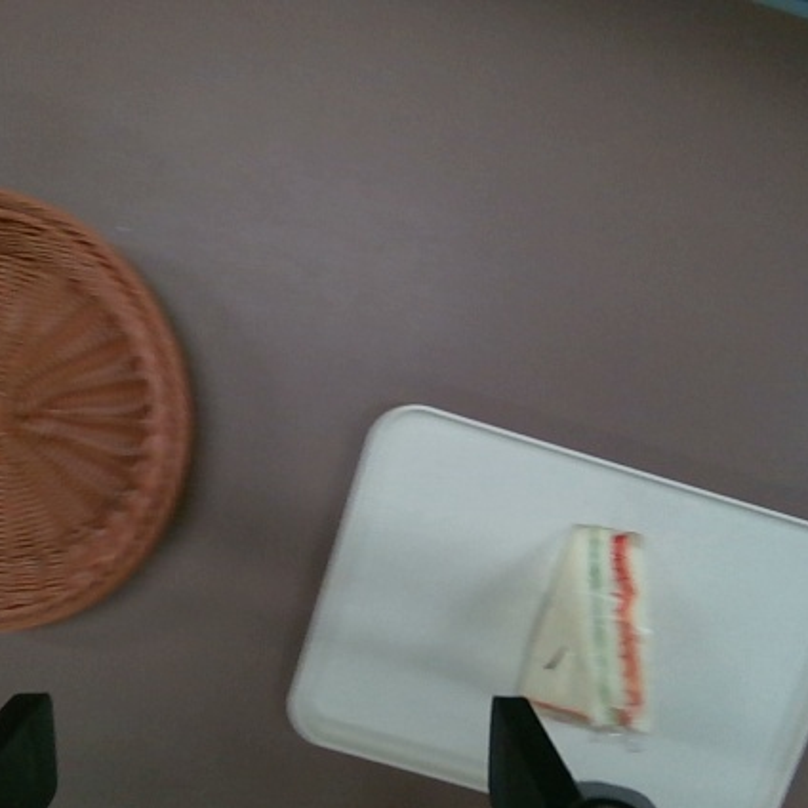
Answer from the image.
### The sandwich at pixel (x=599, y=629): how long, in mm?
152 mm

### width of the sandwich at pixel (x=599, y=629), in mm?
81 mm

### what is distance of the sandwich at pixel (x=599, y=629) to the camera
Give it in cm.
54.0 cm

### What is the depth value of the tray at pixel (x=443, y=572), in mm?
541 mm

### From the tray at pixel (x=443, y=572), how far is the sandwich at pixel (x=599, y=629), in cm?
12.2 cm

